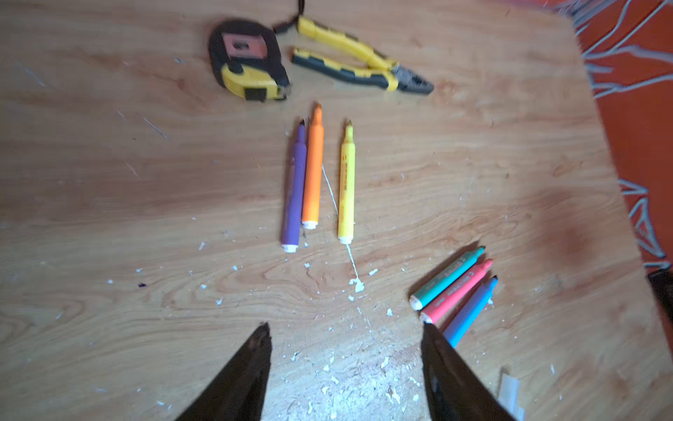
To place a cup beside the tape measure on the side away from the yellow pen at 347,181, should it go right or left of the tape measure in the image? Answer: left
Reading the scene left to right like a line of text, which comes first, the tape measure or the yellow pen at 347,181? Answer: the tape measure
